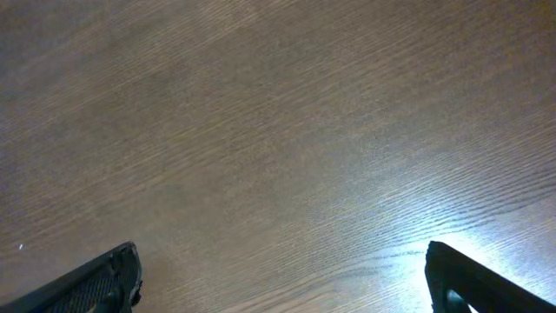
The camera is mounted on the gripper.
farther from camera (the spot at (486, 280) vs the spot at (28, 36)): The spot at (28, 36).
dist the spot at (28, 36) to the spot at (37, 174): 13.4 cm.
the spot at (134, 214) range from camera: 28.0 cm.
